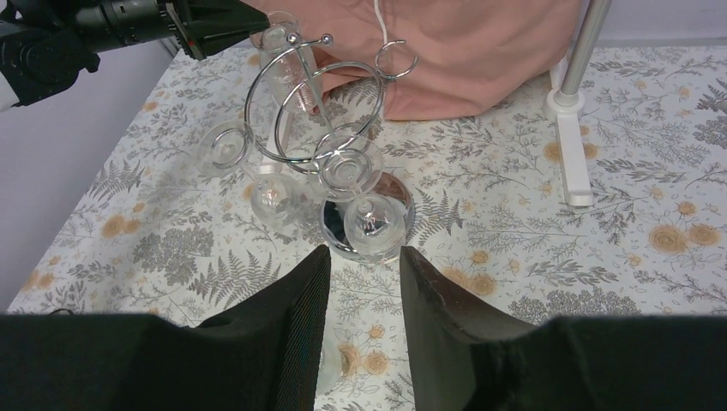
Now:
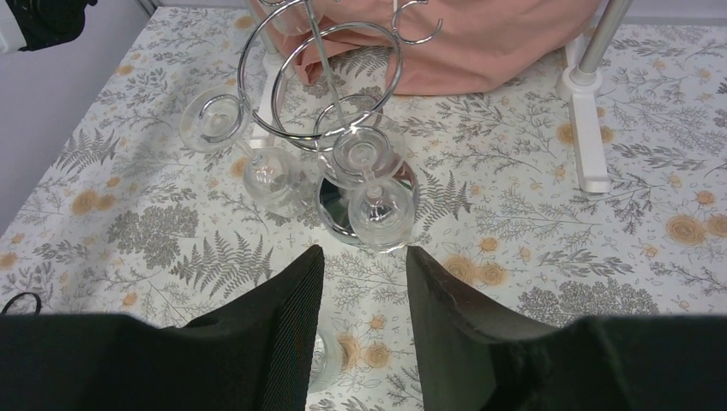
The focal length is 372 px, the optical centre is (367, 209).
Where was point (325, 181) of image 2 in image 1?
[327, 202]
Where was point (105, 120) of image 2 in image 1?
[132, 152]
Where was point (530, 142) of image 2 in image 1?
[518, 160]
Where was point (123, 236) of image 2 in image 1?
[147, 256]
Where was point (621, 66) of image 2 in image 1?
[604, 86]
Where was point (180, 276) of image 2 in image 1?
[197, 291]
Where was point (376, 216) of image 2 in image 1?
[372, 230]
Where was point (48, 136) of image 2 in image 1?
[82, 168]
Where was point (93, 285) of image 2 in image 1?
[120, 301]
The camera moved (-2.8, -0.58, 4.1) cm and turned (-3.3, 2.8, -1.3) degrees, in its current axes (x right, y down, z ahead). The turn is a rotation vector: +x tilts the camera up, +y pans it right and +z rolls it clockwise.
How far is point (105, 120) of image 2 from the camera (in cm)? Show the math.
Same point in image 1: (132, 152)
Lens distortion: small
Without the rotation = (132, 152) rotated by (3.3, -2.8, 1.3) degrees = (105, 122)
Parallax in y = 122 − 120 = 2 px, too small to triangulate
Depth by eye ≈ 69.0 cm
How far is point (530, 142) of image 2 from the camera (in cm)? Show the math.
Same point in image 1: (518, 160)
Lens distortion: small
Without the rotation = (518, 160) rotated by (3.3, -2.8, 1.3) degrees = (500, 142)
Parallax in x = 500 − 530 = -30 px
Pixels from centre = 500 − 367 = 133 px
Depth = (focal length × move right − pixels from centre × move ahead) ÷ parallax = (372 × (-2.8) − 133 × 4.1) ÷ (-30) = (-1041.6 − 545.3) ÷ (-30) = -1586.9 ÷ (-30) = 52.9 cm
